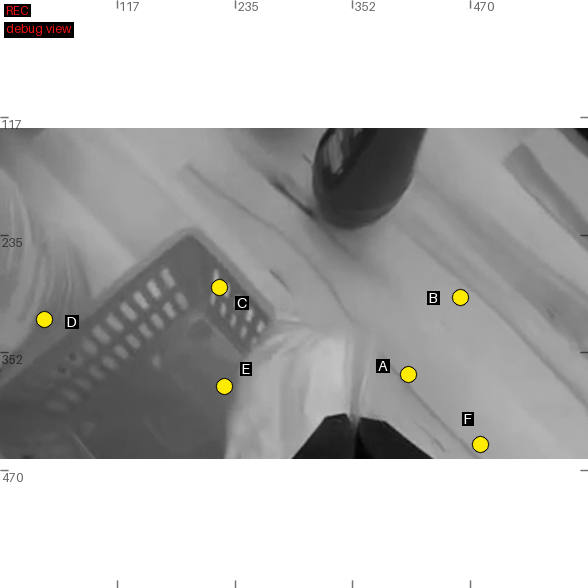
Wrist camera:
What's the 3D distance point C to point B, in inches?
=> 4.9
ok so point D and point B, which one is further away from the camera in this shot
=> point B
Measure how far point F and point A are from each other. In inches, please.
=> 1.9
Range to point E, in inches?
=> 10.0
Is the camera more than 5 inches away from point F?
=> yes
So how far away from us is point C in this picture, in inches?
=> 9.2
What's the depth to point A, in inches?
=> 10.4
